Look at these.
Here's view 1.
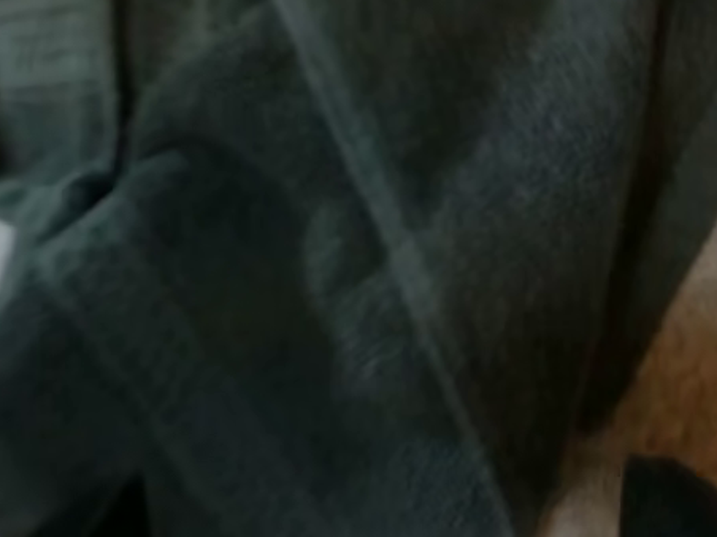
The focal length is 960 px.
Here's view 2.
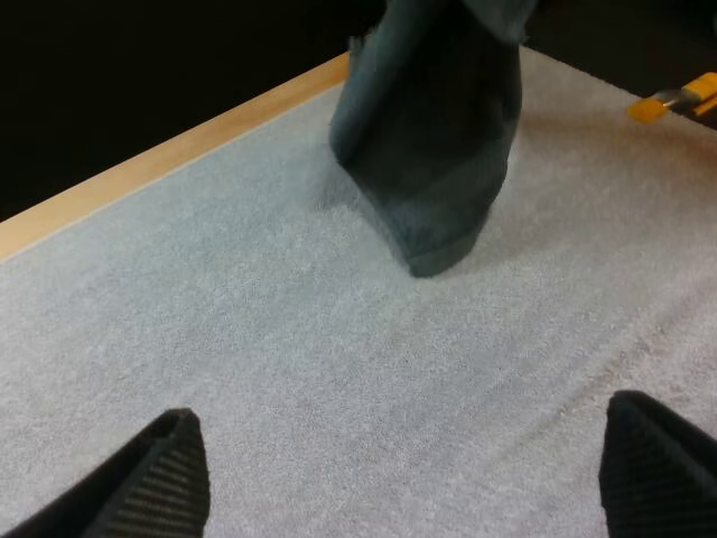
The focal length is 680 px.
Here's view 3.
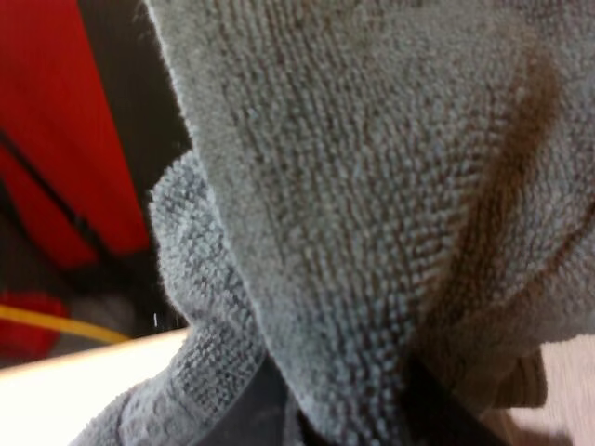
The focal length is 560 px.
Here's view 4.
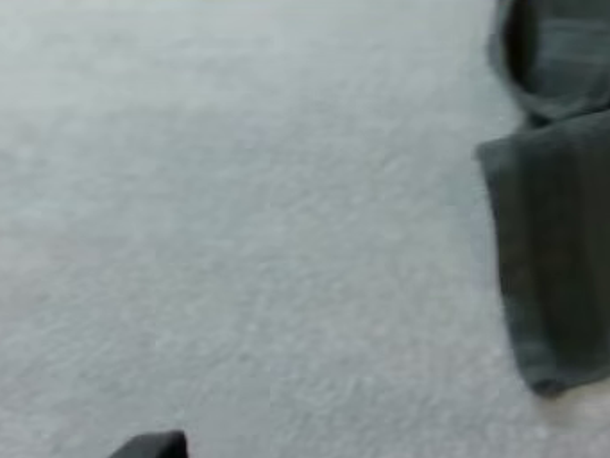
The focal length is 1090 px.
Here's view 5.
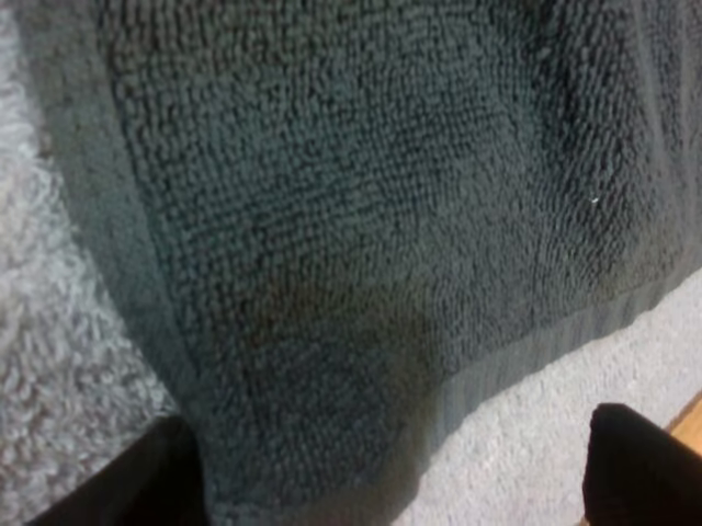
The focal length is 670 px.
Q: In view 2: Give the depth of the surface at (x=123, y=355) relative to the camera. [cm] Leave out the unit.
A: 52.9
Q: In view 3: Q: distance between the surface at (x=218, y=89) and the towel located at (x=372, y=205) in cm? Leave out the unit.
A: 3.5
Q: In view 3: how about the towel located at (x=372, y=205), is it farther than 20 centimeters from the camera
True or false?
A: False.
